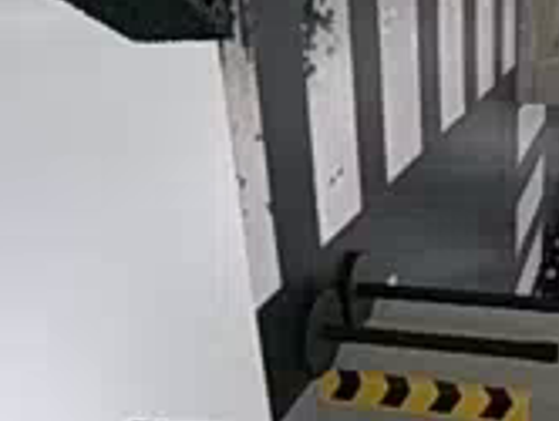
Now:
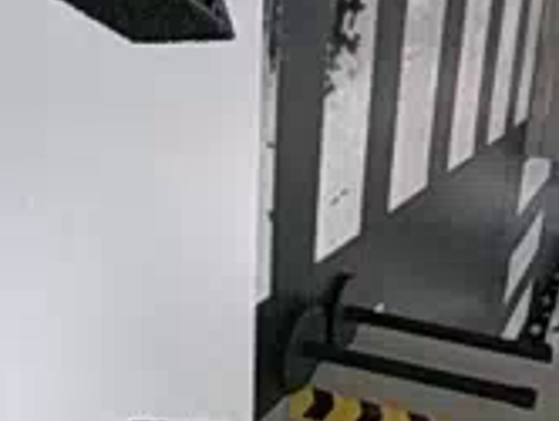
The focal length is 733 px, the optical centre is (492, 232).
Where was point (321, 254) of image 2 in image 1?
[326, 236]
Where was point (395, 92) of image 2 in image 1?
[377, 62]
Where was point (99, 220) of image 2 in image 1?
[77, 294]
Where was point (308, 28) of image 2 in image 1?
[278, 12]
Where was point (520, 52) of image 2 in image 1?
out of view
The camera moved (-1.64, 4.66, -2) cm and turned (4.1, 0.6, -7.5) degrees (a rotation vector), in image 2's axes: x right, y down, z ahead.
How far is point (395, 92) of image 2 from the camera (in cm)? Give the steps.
Same point in image 1: (377, 62)
Lens distortion: small
Without the rotation = (377, 62) rotated by (-4.1, -0.6, 7.5) degrees = (390, 102)
Shift in y = 102 - 92 = 10 px
Pixels from centre = 102 - 232 = -130 px
Depth = (focal length * move down - pixels from centre * move ahead) / shift = (733 * 4.66 - (-130) * (-2)) / 10 = (3415.78 - 260) / 10 = 3155.78 / 10 = 315.6 cm
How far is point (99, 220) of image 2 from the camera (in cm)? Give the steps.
Same point in image 1: (77, 294)
Lens distortion: small
Without the rotation = (77, 294) rotated by (-4.1, -0.6, 7.5) degrees = (56, 292)
Shift in y = 292 - 220 = 72 px
Pixels from centre = 292 - 232 = 60 px
Depth = (focal length * move down - pixels from centre * move ahead) / shift = (733 * 4.66 - 60 * (-2)) / 72 = (3415.78 - (-120)) / 72 = 3535.78 / 72 = 49.1 cm
